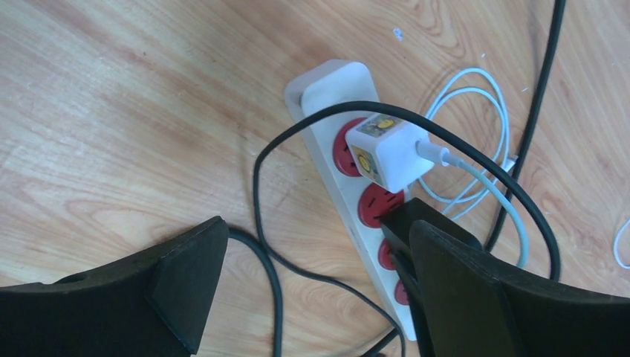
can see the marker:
No
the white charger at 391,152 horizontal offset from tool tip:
35 millimetres right
